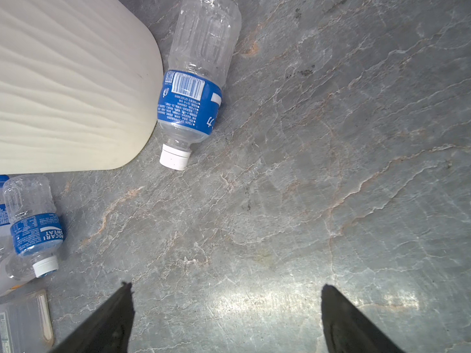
The lateral correction needed for the Pocari bottle seen at (207, 33) is to the left.
In the end effector frame, the vertical misalignment between the approach axis and the Pocari bottle seen at (207, 33) is 11 cm up.
The fingertips would draw level with the Pocari bottle seen at (207, 33) after a forward move of 17 cm.
